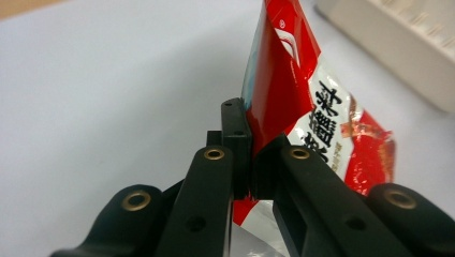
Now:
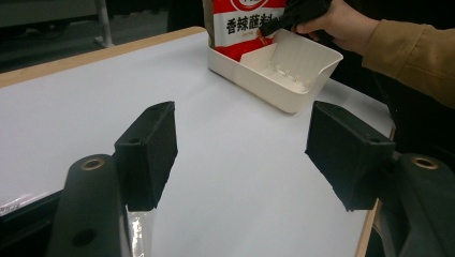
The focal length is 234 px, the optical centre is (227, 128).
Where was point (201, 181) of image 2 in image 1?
hidden
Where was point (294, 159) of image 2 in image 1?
out of view
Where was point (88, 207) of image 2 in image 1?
on the gripper
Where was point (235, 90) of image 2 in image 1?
[358, 57]
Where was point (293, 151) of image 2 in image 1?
out of view
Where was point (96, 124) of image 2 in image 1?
[157, 115]
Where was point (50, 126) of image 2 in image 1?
[84, 114]
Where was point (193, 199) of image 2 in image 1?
out of view
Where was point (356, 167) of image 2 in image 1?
on the gripper
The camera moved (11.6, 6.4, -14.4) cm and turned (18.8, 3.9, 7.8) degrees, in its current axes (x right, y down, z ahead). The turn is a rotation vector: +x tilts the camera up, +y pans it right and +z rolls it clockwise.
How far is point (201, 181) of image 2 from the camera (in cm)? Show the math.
Match in image 1: hidden, so can't triangulate
Depth by eye ≈ 28.5 cm
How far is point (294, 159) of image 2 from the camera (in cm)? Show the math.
Match in image 1: out of view, so can't triangulate
Depth by eye ≈ 34.1 cm
